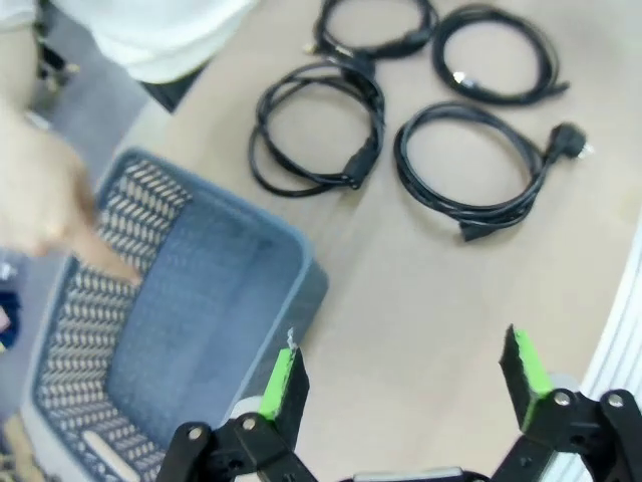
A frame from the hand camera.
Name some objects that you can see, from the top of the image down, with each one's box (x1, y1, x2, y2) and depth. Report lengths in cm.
coiled black cable: [313, 0, 438, 61], 38.6 cm
coiled black cable: [432, 4, 570, 105], 34.9 cm
coiled black cable: [248, 61, 384, 198], 39.8 cm
coiled black cable: [393, 101, 587, 241], 31.6 cm
blue plastic basket: [33, 151, 327, 482], 38.6 cm

